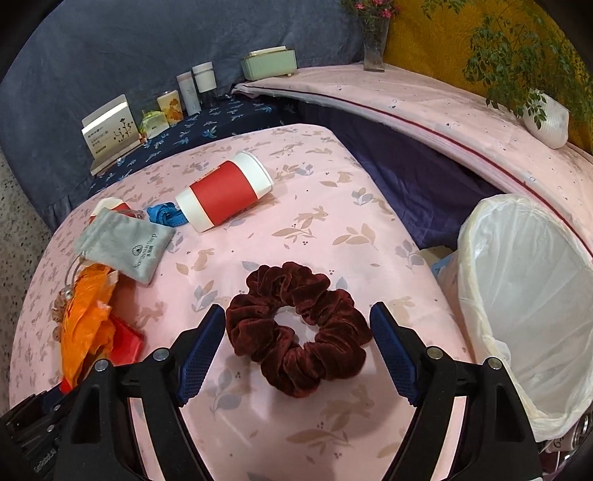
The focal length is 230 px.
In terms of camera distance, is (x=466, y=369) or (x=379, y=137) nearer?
(x=466, y=369)

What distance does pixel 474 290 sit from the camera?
0.118 meters

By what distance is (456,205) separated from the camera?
430mm

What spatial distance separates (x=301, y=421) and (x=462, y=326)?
0.392ft

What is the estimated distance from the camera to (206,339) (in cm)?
9.0

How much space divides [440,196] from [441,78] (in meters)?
0.686

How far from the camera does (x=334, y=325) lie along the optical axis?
0.379 feet

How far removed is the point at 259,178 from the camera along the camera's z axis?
20.0 centimetres

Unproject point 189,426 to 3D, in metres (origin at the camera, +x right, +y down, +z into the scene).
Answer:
(-0.068, 0.111, 0.099)

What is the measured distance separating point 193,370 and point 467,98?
2.710 feet

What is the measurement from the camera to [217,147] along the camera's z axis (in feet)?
1.122

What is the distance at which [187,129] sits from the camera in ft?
1.928

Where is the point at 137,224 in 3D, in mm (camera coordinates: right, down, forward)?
(-170, -26, 199)

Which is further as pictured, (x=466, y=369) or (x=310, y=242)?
(x=310, y=242)

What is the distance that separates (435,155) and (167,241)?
48.0 centimetres

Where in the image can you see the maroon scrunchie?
(296, 329)

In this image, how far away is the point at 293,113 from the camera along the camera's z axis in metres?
0.641

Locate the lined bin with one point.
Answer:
[526,296]

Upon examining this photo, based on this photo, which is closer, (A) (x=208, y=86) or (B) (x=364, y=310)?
(B) (x=364, y=310)
